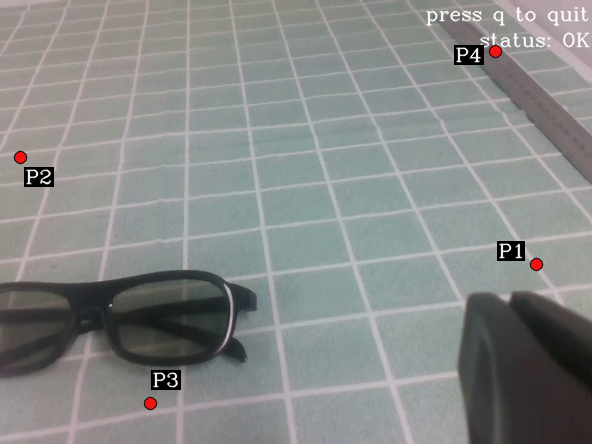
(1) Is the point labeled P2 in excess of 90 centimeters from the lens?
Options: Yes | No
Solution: No
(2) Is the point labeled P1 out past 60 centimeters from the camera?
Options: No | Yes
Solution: No
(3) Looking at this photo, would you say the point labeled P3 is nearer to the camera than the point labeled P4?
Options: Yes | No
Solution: Yes
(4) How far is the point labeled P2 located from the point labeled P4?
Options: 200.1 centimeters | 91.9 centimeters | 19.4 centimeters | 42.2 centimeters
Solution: 42.2 centimeters
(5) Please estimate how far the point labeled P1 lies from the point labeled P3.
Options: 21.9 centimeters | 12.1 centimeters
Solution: 21.9 centimeters
